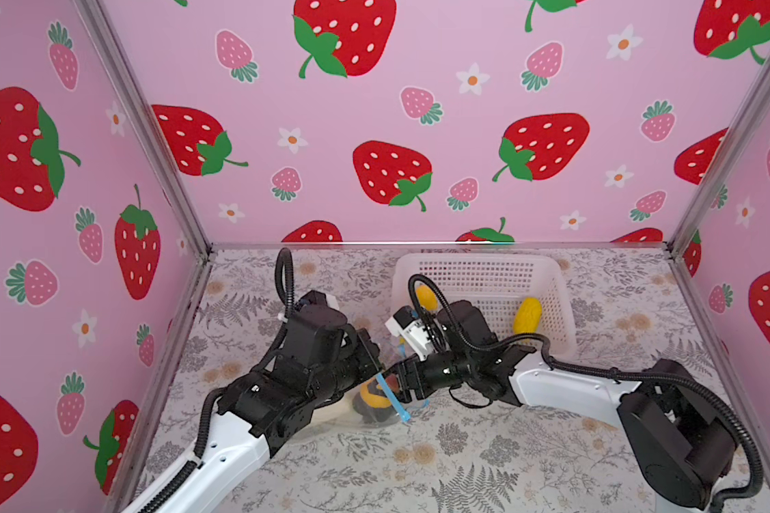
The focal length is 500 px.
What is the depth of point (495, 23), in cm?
87.8
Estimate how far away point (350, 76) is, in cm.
95.3
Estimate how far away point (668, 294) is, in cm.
115.5
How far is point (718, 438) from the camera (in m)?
0.517
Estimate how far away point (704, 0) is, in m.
0.851
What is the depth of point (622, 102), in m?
1.001
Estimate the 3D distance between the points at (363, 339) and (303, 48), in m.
0.578
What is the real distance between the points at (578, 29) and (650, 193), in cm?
45.1
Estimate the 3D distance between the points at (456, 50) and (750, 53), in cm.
54.4
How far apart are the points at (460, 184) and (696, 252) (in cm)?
60.6
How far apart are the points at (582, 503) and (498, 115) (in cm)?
75.7
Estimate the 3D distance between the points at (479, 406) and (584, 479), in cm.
25.9
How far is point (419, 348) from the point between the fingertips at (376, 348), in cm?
7.1
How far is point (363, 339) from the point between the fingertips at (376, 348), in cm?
11.2
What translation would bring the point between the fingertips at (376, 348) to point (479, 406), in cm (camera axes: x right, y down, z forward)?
16.2, 9.2, 0.8
